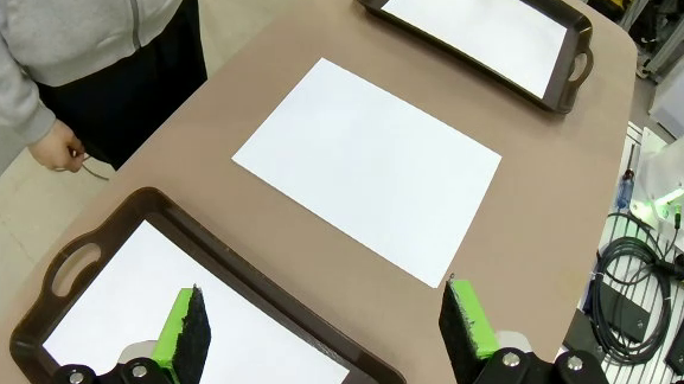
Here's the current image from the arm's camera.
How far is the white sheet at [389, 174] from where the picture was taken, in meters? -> around 0.544 meters
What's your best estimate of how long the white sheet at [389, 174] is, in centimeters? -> around 30.0 centimeters
